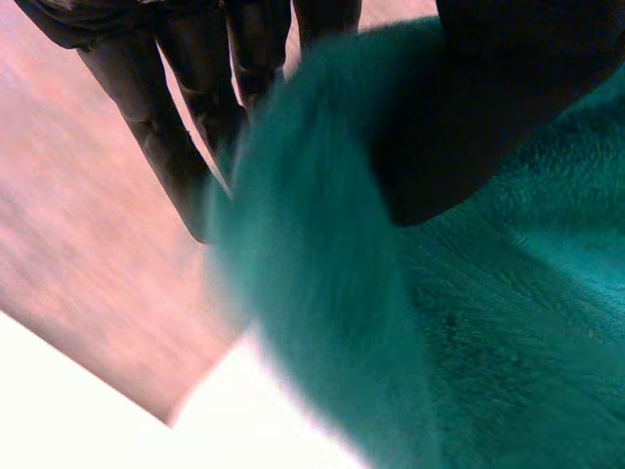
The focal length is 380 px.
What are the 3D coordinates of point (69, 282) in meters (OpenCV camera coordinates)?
(-0.349, 0.065, 0.545)

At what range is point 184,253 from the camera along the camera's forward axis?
58.0 centimetres

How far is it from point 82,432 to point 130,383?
127 millimetres

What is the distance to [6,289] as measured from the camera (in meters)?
0.53

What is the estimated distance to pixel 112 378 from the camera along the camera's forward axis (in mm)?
580

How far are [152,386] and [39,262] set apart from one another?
0.25 m

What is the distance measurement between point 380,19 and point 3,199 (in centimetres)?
60.8

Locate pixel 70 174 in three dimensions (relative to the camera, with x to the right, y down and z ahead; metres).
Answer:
(-0.334, -0.087, 0.524)

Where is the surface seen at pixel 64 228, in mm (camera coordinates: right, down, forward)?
(-348, -13, 532)

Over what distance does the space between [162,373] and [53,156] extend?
35.4cm

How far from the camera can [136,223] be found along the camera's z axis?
556 millimetres

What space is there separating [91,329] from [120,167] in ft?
0.80

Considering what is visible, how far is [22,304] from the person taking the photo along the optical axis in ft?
1.75

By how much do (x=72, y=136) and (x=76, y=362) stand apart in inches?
12.77

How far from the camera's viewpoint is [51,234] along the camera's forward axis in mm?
529

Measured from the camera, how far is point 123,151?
0.54m

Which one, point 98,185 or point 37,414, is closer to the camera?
point 37,414

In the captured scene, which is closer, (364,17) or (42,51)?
(42,51)

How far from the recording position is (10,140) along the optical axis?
1.640 feet

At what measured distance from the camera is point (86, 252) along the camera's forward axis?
544mm
